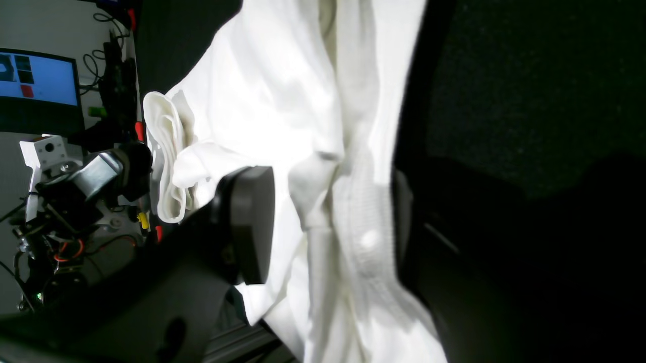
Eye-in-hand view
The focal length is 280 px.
camera range to the spot at pixel x=151, y=302 = 2.1 inches.
the spot at pixel x=180, y=317 depth from viewpoint = 2.4 inches.
